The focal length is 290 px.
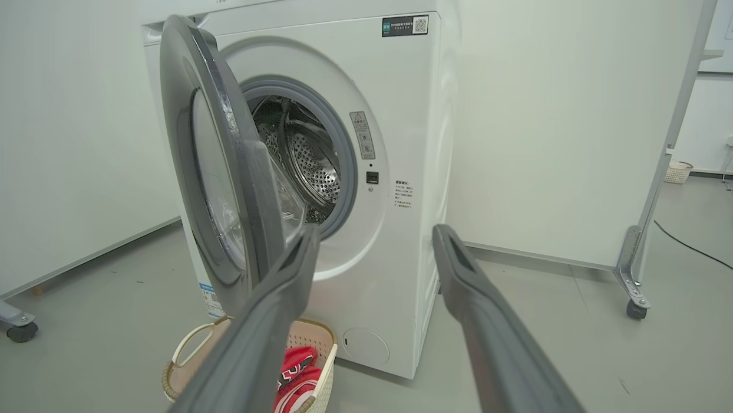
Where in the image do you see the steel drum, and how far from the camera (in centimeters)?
[311,159], 97.5 centimeters

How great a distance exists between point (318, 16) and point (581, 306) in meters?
1.038

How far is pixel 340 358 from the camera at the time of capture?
66.0 cm

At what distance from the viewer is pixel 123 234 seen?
112.6 cm

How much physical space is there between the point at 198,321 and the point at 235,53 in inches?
27.87

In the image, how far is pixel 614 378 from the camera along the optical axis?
0.629 meters

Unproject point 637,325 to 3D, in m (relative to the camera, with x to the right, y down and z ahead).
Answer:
(0.775, 0.340, 0.786)

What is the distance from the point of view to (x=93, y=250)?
1026 mm

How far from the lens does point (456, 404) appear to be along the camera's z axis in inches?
22.73

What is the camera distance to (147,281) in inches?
39.06

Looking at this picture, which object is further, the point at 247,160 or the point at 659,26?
the point at 659,26

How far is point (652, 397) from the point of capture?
0.576 m

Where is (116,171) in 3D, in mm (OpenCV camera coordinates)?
(-950, -133, 1091)

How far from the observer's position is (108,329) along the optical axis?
76.5 cm

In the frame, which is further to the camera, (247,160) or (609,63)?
(609,63)

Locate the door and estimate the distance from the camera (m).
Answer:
(182, 142), 0.584 m

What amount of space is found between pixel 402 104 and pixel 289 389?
53.4 cm

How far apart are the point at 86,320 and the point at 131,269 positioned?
0.948 ft

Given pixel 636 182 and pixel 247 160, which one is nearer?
pixel 247 160
